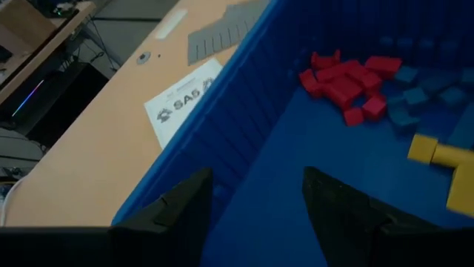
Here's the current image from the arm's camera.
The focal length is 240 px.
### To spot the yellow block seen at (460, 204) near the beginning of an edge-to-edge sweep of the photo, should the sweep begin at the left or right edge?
Right.

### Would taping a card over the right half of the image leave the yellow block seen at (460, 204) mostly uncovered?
No.

